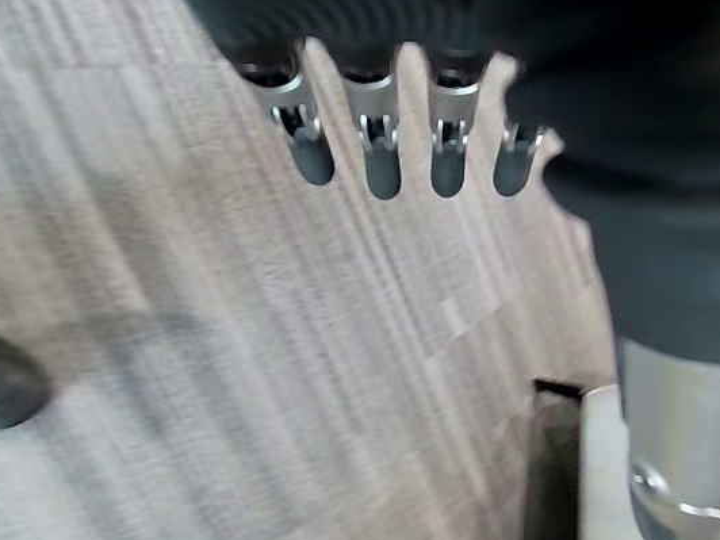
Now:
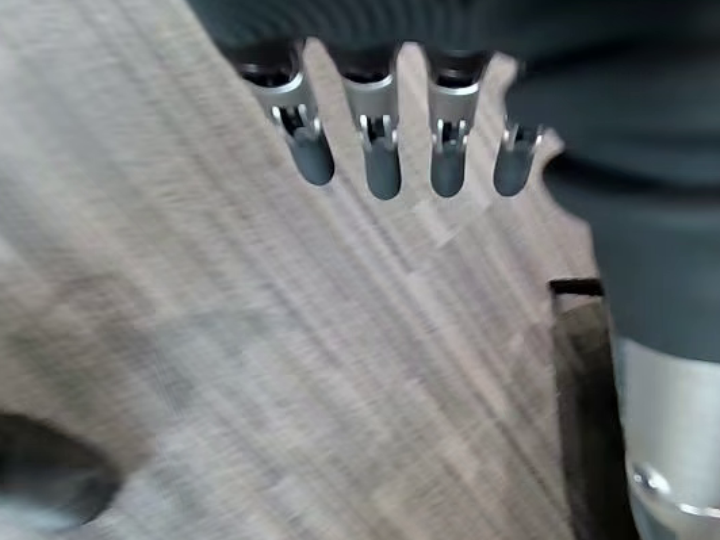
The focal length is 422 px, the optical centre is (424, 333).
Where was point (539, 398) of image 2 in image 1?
[511, 483]
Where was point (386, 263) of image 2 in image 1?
[412, 346]
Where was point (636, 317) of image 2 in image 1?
on the gripper
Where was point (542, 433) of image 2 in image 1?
[509, 517]
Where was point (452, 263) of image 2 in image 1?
[462, 353]
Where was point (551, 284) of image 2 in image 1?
[535, 381]
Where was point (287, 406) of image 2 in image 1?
[311, 461]
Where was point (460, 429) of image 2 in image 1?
[444, 503]
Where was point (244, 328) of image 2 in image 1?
[292, 386]
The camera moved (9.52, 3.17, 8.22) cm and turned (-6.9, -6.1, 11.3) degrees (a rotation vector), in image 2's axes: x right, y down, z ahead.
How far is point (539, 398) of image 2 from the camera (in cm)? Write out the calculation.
Same point in image 1: (511, 483)
Lens distortion: small
With the camera's turn undone = (511, 483) rotated by (6.9, 6.1, -11.3) degrees = (578, 408)
Disparity in x = 578 − 539 = 39 px
Pixels from centre = 578 − 424 = 154 px
Depth = (focal length × move right − pixels from centre × move ahead) / disparity = (422 × 9.52 − 154 × 8.22) / 39 = (4017.44 − 1265.88) / 39 = 2751.56 / 39 = 70.6 cm
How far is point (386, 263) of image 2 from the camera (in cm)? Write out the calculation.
Same point in image 1: (412, 346)
Lens distortion: small
With the camera's turn undone = (412, 346) rotated by (6.9, 6.1, -11.3) degrees = (455, 293)
Disparity in x = 455 − 386 = 69 px
Pixels from centre = 455 − 424 = 31 px
Depth = (focal length × move right − pixels from centre × move ahead) / disparity = (422 × 9.52 − 31 × 8.22) / 69 = (4017.44 − 254.82) / 69 = 3762.62 / 69 = 54.5 cm
